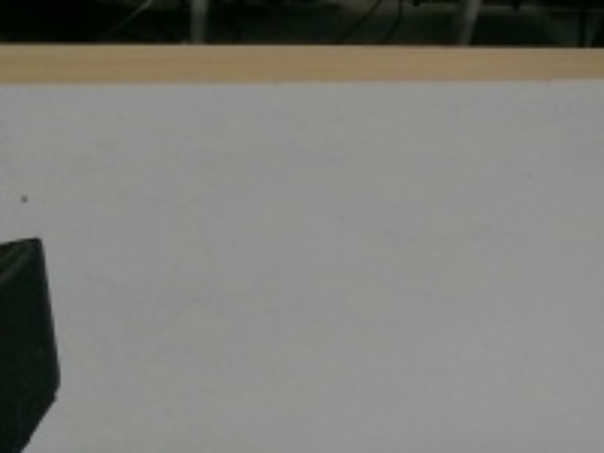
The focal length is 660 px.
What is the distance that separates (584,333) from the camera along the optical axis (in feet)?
0.90

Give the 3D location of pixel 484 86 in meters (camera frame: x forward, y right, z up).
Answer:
(0.448, 0.125, 0.096)

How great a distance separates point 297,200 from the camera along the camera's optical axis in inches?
12.67

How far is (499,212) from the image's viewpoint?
33.5 centimetres

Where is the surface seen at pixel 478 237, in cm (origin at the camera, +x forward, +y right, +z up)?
(31.7, 8.6, -0.5)

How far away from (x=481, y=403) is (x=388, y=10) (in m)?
2.11

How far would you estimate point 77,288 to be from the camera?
0.855 ft

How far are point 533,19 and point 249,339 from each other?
243.9cm

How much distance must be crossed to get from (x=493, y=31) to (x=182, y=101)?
2.09 m

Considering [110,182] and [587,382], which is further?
[110,182]

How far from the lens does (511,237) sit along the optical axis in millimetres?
320

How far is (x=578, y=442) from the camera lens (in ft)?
0.76

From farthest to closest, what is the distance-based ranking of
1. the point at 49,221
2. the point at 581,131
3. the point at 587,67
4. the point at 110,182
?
1. the point at 587,67
2. the point at 581,131
3. the point at 110,182
4. the point at 49,221

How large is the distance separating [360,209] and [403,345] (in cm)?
8.6

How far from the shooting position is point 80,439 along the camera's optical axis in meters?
0.21

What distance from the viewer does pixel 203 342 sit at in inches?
9.70

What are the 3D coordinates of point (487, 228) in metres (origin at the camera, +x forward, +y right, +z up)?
(0.323, 0.092, -0.001)

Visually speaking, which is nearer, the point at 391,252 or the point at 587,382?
the point at 587,382

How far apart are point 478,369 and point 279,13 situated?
201.1 centimetres

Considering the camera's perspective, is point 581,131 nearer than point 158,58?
Yes

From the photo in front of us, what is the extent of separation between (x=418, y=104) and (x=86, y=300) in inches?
9.73

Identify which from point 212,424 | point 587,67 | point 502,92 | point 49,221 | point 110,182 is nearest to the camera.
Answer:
point 212,424

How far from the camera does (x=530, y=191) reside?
0.35 m
